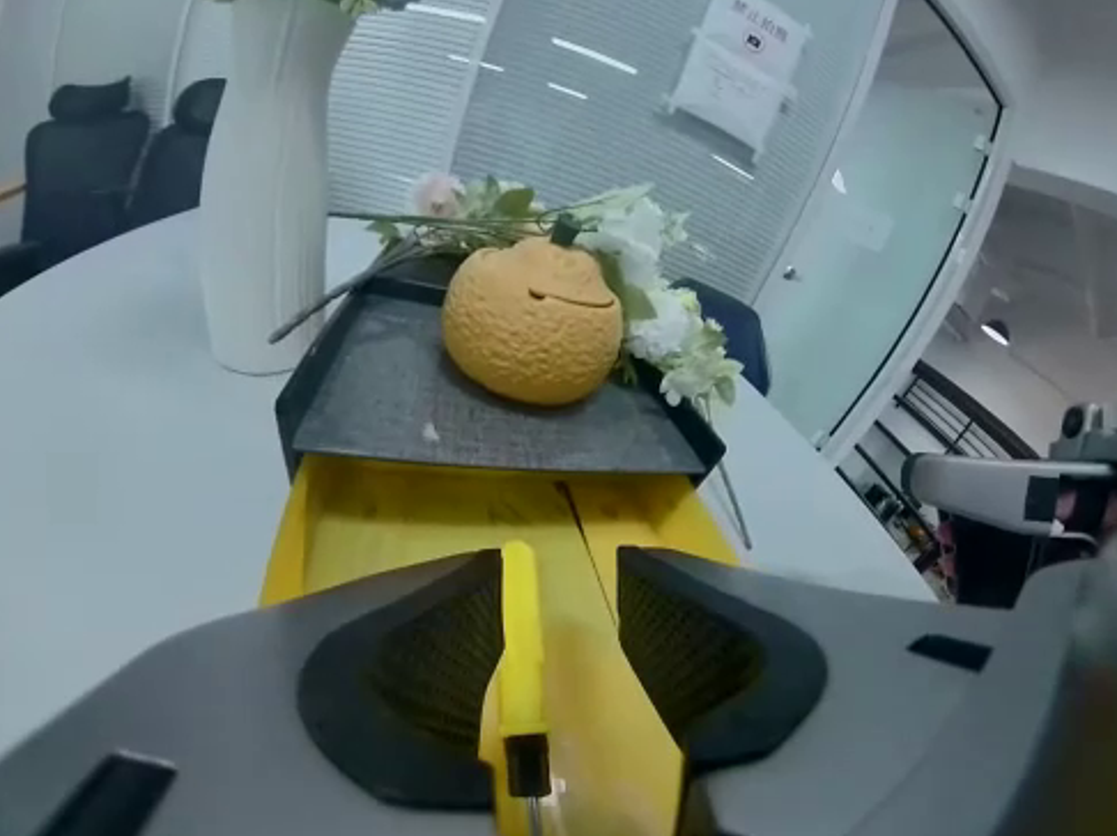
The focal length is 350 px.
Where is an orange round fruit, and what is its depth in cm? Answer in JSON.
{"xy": [532, 320], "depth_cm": 14.4}
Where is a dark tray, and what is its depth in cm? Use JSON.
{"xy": [380, 375], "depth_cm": 15.6}
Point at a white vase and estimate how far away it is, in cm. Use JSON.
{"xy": [263, 210], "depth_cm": 15.3}
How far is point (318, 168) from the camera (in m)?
0.171
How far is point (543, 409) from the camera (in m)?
0.176
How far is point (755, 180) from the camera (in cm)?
91.7
